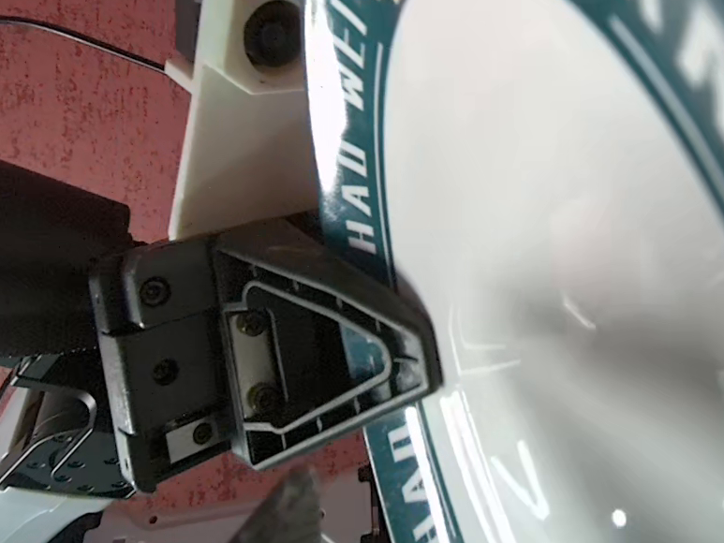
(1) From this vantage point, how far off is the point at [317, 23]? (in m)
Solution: 0.146 m
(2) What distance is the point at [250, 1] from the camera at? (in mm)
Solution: 187 mm
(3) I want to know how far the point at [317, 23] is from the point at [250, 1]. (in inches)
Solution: 2.0 in
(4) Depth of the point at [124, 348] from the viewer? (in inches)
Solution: 8.1 in
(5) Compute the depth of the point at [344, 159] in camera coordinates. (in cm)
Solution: 16.4 cm
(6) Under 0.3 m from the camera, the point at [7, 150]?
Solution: no
